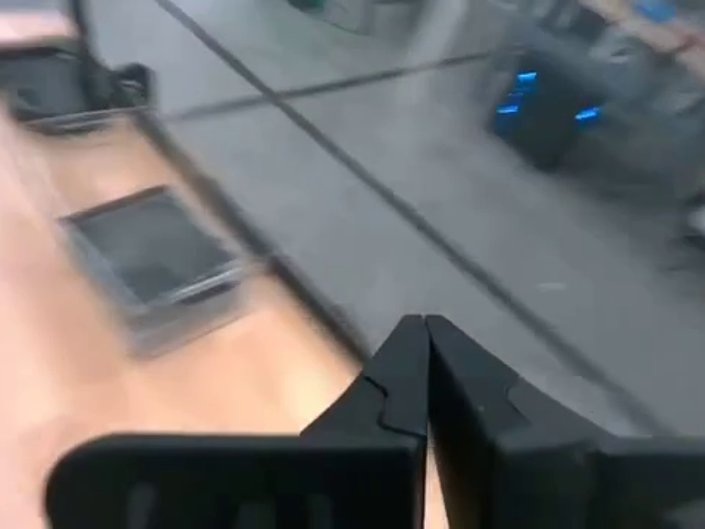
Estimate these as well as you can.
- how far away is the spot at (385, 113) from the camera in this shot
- 2.85 m
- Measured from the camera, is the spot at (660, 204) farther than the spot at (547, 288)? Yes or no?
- yes
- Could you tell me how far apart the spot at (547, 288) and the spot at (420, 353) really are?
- 2.38 m
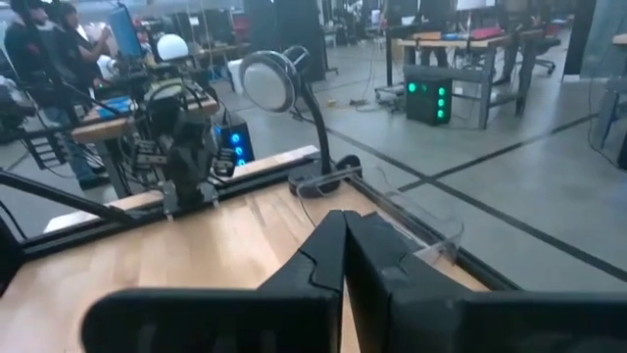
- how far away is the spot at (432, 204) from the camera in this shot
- 2.22 m
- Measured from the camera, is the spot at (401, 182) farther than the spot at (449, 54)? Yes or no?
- no
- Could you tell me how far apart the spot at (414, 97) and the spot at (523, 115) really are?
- 1.20 m
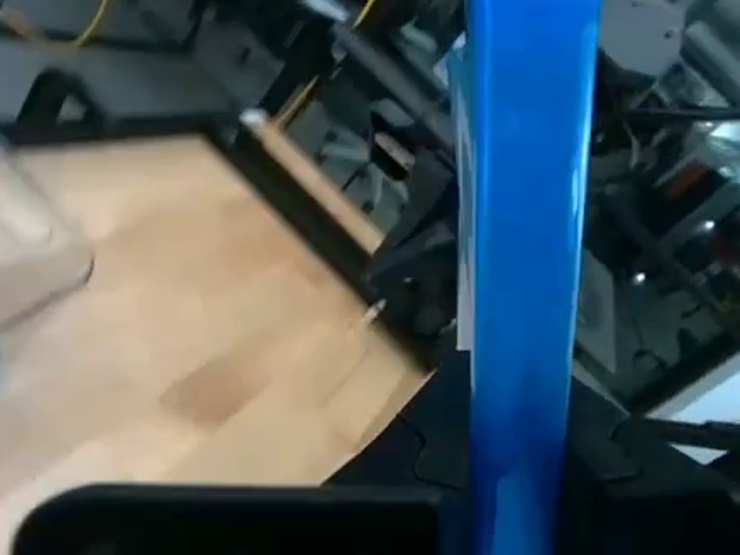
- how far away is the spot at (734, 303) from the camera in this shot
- 3.27 m
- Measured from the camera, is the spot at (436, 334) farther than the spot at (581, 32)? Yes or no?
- yes
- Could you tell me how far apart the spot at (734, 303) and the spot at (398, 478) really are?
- 3.96 m
